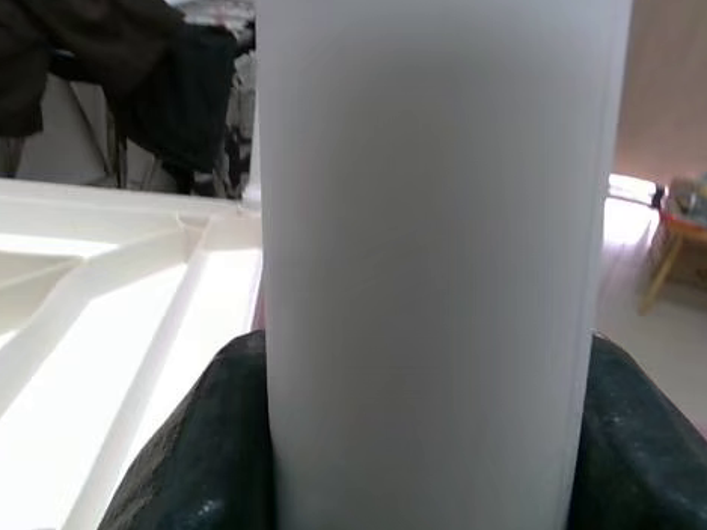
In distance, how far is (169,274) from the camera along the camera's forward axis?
1.543 feet

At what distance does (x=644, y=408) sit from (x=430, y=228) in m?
0.03

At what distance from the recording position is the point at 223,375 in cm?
7.2

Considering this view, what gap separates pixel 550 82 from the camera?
52mm

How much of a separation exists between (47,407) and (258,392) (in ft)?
0.98

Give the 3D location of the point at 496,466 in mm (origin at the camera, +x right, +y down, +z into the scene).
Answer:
(13, 19, 56)

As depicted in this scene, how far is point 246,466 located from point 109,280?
1.344 ft

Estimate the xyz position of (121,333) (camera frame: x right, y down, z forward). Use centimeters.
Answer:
(-15.0, 4.4, 38.8)

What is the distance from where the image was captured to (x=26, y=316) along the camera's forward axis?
0.39m

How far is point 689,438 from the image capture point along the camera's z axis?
2.47 inches

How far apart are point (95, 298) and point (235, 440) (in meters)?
0.40

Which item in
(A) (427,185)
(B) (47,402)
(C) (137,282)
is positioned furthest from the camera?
(C) (137,282)

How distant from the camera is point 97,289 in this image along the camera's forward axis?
1.395 ft

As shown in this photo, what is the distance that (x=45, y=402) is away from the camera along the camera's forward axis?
0.32 m

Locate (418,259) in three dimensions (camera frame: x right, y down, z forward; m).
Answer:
(0.006, 0.000, 0.054)

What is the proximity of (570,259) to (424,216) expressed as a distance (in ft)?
0.05

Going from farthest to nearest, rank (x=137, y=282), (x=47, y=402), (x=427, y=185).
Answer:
1. (x=137, y=282)
2. (x=47, y=402)
3. (x=427, y=185)

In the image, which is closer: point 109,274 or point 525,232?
point 525,232

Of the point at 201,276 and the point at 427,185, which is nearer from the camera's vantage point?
the point at 427,185

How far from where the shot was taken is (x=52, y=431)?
0.30 meters

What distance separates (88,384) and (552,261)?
338 millimetres

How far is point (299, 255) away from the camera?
5.6cm

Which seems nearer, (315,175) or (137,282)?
(315,175)
